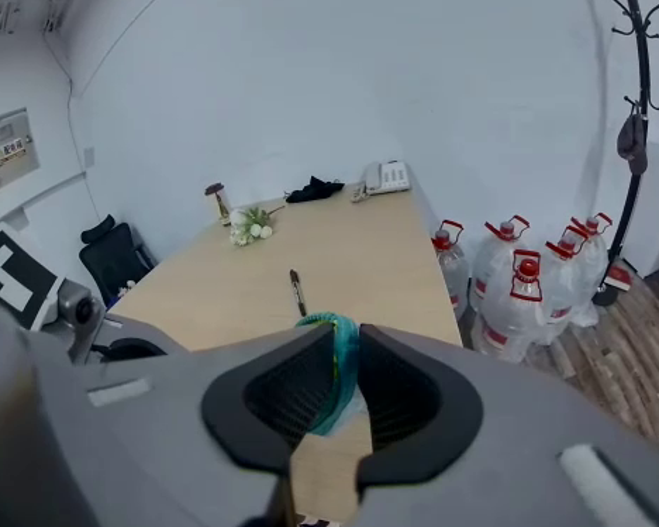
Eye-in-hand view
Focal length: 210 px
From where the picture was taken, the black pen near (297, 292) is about 43.1 centimetres away.
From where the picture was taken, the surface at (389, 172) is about 75.8 centimetres away.
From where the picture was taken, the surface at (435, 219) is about 91.2 centimetres away.
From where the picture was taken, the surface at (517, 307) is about 56.8 centimetres away.
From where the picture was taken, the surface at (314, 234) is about 62.1 centimetres away.
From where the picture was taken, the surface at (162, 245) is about 154.8 centimetres away.
